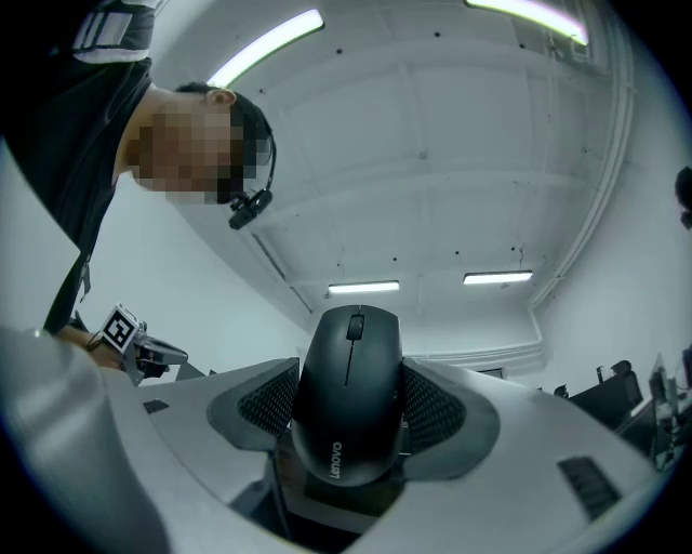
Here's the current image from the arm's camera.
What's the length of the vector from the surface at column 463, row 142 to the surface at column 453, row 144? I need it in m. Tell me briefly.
Looks like 0.12 m.
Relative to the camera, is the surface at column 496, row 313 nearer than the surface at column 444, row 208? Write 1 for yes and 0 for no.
0
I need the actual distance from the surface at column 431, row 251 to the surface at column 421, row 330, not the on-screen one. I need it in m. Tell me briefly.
Approximately 1.70 m.
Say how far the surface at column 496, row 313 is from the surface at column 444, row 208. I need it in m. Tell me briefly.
Roughly 2.63 m.
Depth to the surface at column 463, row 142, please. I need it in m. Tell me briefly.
It's 1.32 m away.
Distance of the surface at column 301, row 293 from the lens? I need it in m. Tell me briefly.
About 4.04 m from the camera.
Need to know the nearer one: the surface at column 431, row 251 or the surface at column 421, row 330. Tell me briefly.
That's the surface at column 431, row 251.
